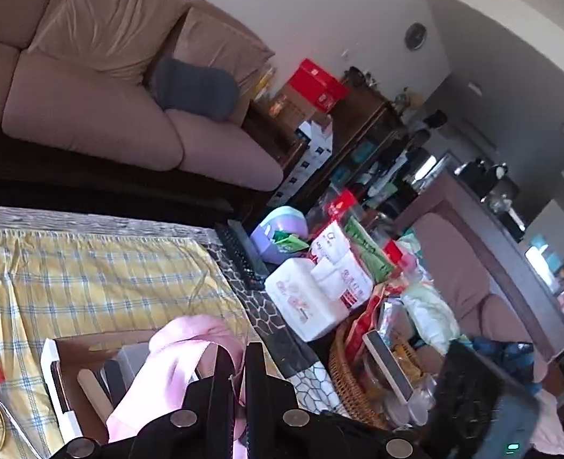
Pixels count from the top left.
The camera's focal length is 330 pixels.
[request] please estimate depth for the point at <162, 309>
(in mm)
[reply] 466 mm
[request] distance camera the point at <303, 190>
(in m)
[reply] 2.462 m
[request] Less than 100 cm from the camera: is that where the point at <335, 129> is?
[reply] No
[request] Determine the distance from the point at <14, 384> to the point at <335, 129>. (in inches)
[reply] 100.2 in
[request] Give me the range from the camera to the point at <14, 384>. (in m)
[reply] 0.230 m
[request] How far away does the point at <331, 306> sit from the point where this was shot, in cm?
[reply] 66.1 cm
